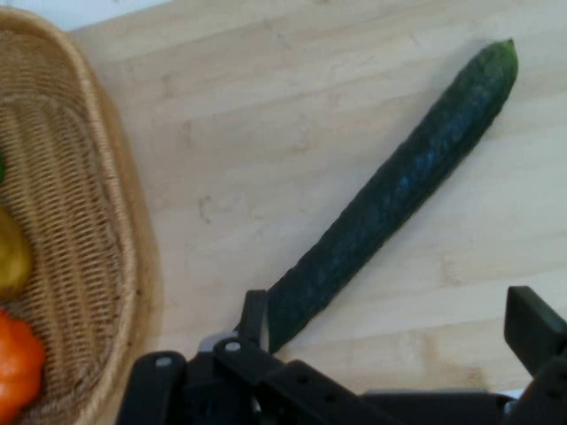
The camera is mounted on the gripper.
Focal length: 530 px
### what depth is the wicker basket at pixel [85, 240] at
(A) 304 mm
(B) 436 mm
(B)

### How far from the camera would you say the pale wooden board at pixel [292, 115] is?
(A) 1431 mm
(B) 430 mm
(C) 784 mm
(B)

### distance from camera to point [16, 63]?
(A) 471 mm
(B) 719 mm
(A)

